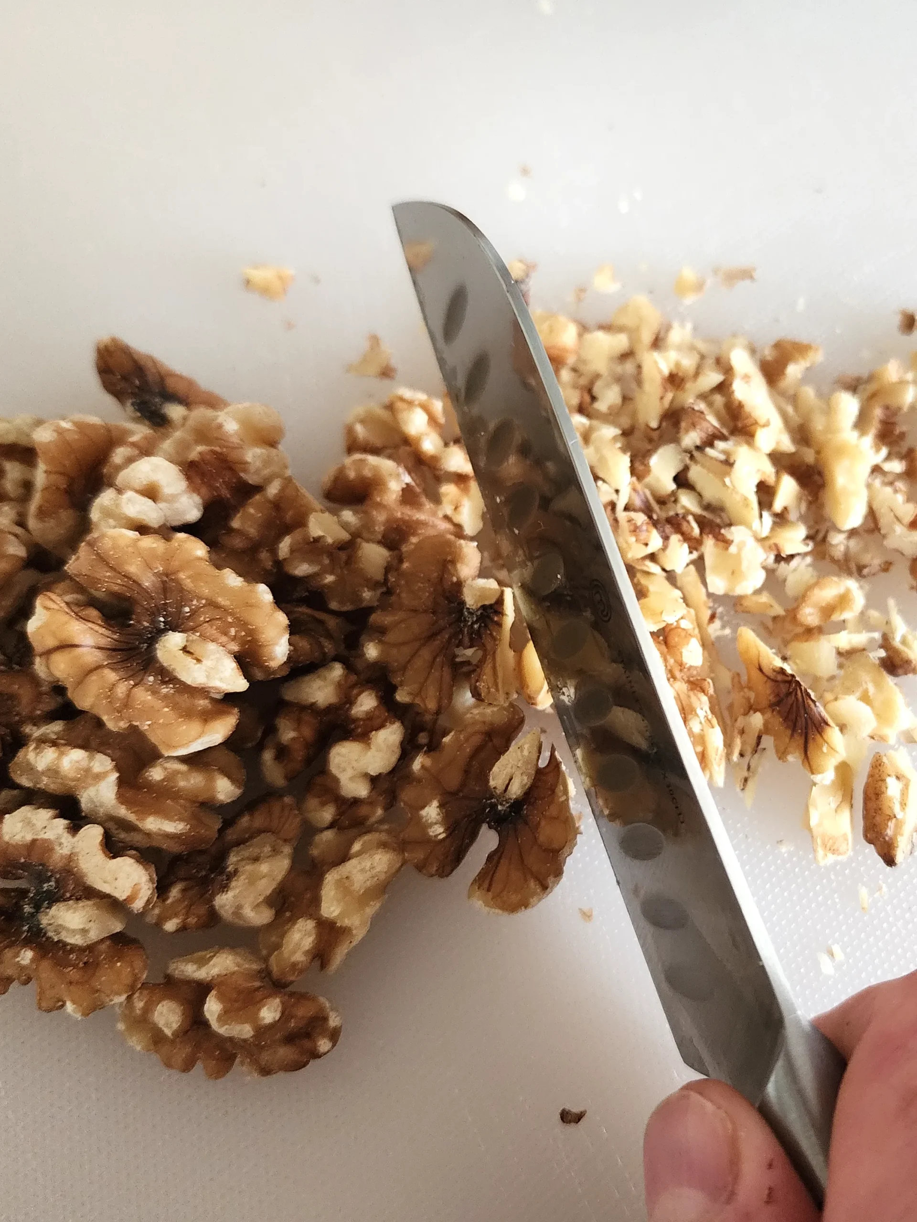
What's the range from the camera to the surface at <5, 748>?
175 millimetres
which is nearer, the knife handle at <805, 1100> or the kitchen knife at <614, 693>
The knife handle
Range to the whole walnut half at <155, 637>?
168 millimetres
Guess how far the surface at <42, 805> is from the lens.
172 millimetres
Calculate the distance from the kitchen knife at <614, 693> to the whole walnut half at <155, 637>.
59 millimetres
Camera distance of the surface at <347, 717>?
180 millimetres
How much distance separates the camera from the surface at <213, 852>?
179 millimetres
What is the Euclidean distance between the knife handle at <805, 1100> and the surface at <213, 852>?
82 millimetres
